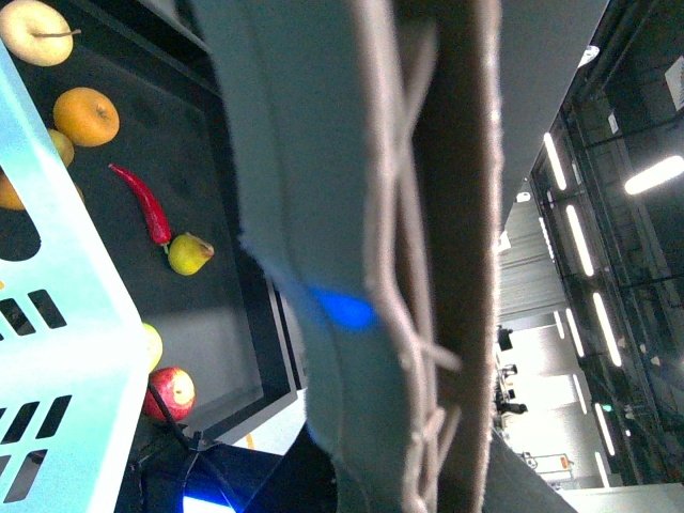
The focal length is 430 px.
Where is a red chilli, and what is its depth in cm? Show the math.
Pixel: (157, 224)
Edges: (124, 168), (168, 243)
Size in the image = √((168 − 124)² + (243 − 168)²) = 87 px
True size ≈ 13.8 cm
Distance from the camera = focal length × true size / size in the image = 430 × 13.8 / 87 = 68.2 cm
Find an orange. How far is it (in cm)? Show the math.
Pixel: (87, 117)
Edges: (86, 88), (86, 145)
Size in the image = 145 − 88 = 57 px
True size ≈ 8.0 cm
Distance from the camera = focal length × true size / size in the image = 430 × 8.0 / 57 = 60.4 cm
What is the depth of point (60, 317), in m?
0.24
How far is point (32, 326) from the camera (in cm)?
25.6
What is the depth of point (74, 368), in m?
0.24
